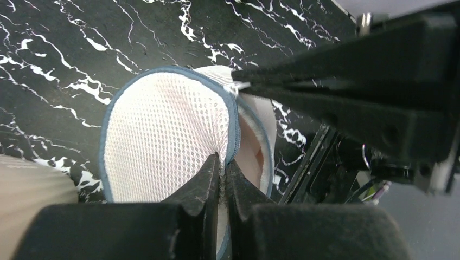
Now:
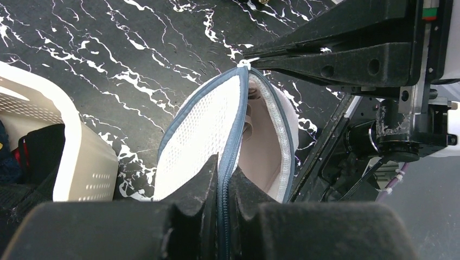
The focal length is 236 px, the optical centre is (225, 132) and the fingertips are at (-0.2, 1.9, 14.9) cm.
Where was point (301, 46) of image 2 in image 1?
[300, 79]
